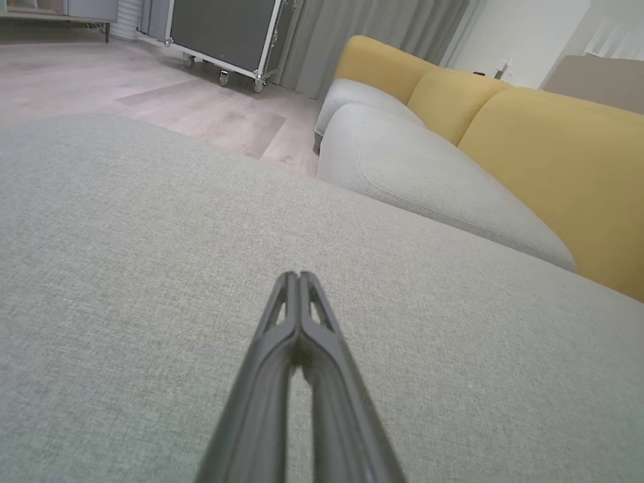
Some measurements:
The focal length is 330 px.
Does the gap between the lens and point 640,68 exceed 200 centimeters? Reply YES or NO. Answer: NO
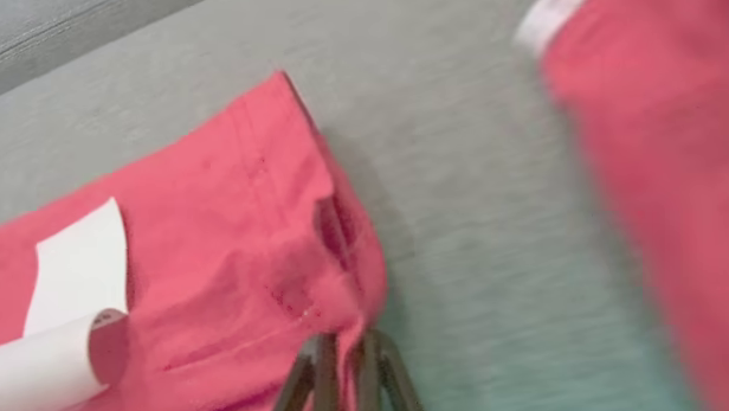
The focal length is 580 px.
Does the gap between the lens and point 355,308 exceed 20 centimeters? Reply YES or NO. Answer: NO
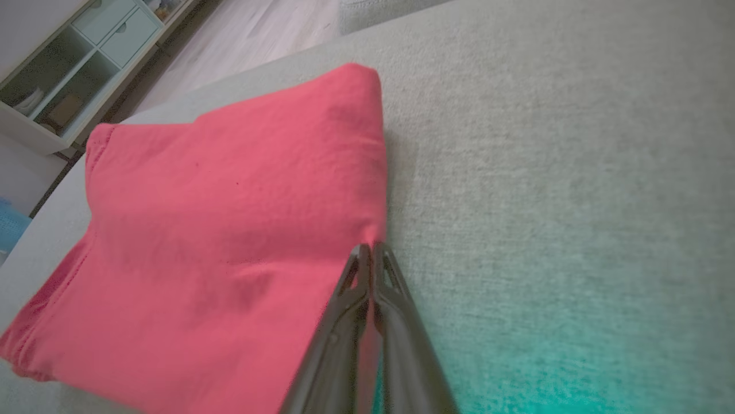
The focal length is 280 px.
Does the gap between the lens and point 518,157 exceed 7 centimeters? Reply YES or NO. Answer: YES
